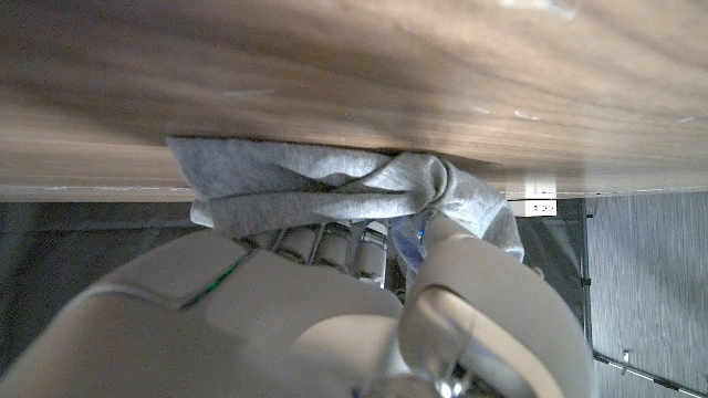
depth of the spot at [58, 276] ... 0.840 m.
